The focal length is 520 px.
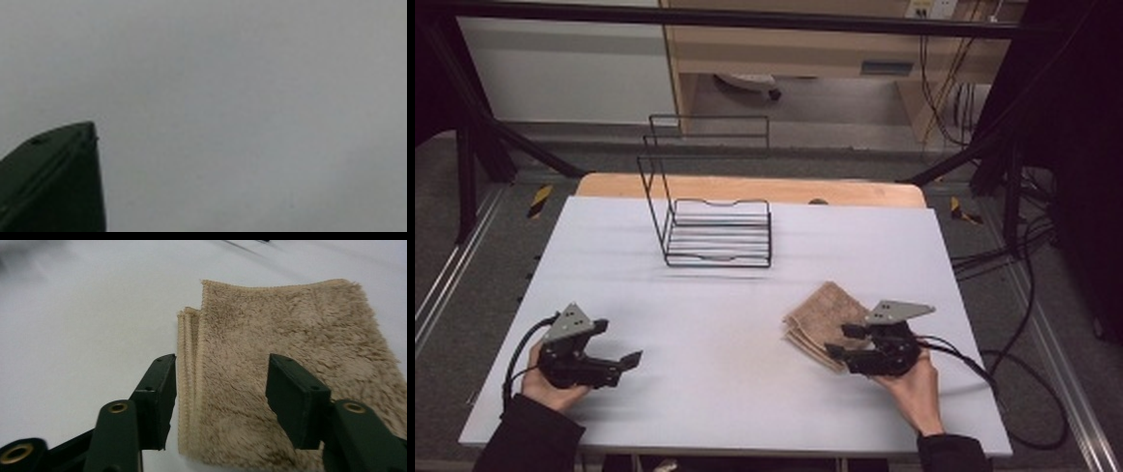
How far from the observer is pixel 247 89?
0.541 feet

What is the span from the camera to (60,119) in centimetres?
16.1

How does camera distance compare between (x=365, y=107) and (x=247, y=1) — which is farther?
(x=247, y=1)

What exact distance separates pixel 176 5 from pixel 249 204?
0.082m

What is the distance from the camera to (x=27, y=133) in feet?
0.518

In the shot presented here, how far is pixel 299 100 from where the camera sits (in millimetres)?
161

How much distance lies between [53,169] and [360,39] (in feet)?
0.422

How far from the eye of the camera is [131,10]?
0.186 meters

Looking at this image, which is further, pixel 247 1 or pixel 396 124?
pixel 247 1

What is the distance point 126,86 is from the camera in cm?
16.7

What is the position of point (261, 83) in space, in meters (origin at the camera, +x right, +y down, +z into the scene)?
(0.019, -0.010, 0.166)

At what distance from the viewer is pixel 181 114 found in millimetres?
160

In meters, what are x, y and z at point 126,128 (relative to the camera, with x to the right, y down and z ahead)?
(-0.022, 0.004, 0.157)

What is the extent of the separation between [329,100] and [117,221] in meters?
0.074

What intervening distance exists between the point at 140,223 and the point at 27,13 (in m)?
0.091

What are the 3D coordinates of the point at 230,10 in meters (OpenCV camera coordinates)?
(0.010, -0.038, 0.185)

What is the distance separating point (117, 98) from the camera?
164 mm

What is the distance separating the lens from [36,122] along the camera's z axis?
160mm

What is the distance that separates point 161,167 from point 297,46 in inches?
2.50
